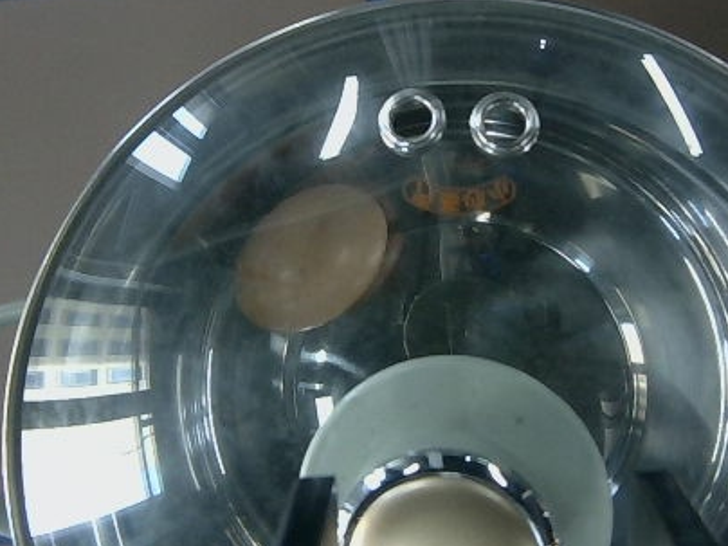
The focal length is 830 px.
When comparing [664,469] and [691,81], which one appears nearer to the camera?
[691,81]

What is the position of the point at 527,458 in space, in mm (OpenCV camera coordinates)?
(32, 37, 166)

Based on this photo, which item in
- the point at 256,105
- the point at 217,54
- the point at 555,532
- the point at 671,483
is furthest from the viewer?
the point at 217,54

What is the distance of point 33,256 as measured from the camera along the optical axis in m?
0.377

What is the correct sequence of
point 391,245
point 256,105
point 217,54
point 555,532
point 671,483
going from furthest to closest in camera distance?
1. point 217,54
2. point 391,245
3. point 256,105
4. point 555,532
5. point 671,483

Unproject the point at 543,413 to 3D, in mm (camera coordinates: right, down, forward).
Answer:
(37, 29, 174)

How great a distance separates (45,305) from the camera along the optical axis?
0.224 m

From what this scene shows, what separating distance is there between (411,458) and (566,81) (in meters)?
0.107

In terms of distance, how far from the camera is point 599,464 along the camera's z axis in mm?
182

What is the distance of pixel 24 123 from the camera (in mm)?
371

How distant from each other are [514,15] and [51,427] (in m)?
0.163

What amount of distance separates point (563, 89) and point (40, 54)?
0.251 meters

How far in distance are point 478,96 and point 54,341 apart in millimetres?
130

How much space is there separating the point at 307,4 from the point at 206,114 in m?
0.147

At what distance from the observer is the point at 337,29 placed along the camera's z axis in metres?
0.209

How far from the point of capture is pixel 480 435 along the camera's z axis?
0.164 meters

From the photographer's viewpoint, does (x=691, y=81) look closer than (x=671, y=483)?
No

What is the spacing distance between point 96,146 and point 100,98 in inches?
0.83

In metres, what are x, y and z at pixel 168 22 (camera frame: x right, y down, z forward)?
(-0.084, -0.107, 0.356)

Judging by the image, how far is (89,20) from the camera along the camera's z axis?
36.1 cm

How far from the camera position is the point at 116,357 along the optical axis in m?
0.238

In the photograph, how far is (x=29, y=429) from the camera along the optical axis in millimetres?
230

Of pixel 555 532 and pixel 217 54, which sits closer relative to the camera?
pixel 555 532
